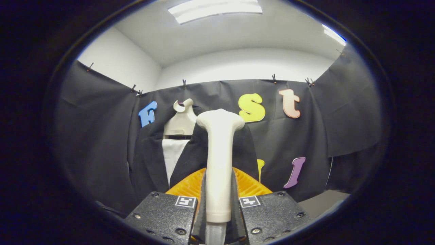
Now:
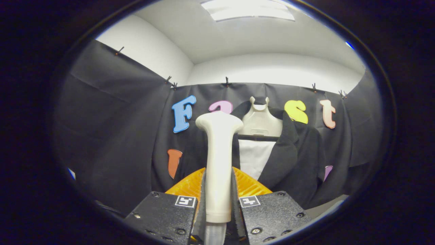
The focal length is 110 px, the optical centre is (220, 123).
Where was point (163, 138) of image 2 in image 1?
[133, 144]
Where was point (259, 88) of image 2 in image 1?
[213, 87]
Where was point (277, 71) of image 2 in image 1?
[240, 67]
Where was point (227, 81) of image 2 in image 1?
[184, 84]
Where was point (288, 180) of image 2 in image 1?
hidden
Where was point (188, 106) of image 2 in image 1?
[151, 111]
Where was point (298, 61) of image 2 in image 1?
[264, 54]
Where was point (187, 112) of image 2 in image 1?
[151, 117]
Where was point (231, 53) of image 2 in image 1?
[196, 53]
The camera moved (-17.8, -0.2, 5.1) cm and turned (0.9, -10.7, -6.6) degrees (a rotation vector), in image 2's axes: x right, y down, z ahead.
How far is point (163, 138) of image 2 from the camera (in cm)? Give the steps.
In image 1: (133, 144)
Lens distortion: too large to triangulate
Depth by eye ~ 83.8 cm
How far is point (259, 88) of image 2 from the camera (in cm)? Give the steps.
In image 1: (213, 87)
Lens distortion: too large to triangulate
Depth by eye ~ 85.0 cm
